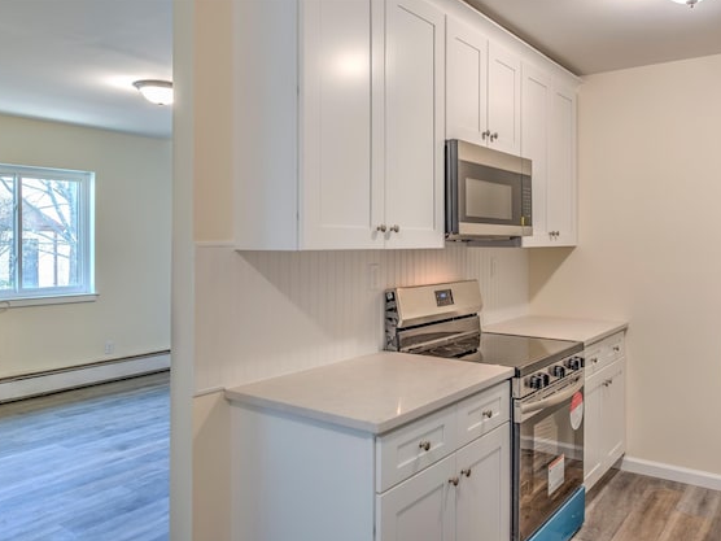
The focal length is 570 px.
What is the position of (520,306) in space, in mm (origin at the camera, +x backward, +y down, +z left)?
(-3780, 241, -1064)

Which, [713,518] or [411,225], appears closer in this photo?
[411,225]

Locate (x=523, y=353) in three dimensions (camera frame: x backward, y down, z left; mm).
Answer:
(-2484, 362, -710)

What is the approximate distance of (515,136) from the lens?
9.43 feet

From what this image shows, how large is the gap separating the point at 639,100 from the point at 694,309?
50.3 inches

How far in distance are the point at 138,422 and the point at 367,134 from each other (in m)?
3.38

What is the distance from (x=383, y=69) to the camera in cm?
202

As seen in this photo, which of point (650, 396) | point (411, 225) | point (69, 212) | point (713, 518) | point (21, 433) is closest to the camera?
point (411, 225)

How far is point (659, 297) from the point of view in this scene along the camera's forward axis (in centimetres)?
337

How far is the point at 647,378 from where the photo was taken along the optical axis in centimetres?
342

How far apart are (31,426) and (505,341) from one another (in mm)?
3639

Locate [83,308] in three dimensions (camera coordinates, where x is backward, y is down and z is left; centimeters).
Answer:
(-559, 36, 266)

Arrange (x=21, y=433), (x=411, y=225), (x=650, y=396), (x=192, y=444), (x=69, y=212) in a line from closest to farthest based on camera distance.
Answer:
(x=192, y=444)
(x=411, y=225)
(x=650, y=396)
(x=21, y=433)
(x=69, y=212)

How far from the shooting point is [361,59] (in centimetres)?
194

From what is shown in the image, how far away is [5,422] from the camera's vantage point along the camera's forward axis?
4471 millimetres

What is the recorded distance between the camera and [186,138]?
72.1 inches

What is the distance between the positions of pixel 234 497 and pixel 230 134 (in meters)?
1.22

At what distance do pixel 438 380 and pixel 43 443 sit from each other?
3.26m

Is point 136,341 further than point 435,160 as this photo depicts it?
Yes

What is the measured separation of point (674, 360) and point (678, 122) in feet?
4.55

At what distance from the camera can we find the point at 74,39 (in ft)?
10.4

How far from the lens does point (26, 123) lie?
202 inches

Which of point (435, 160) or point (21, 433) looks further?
point (21, 433)
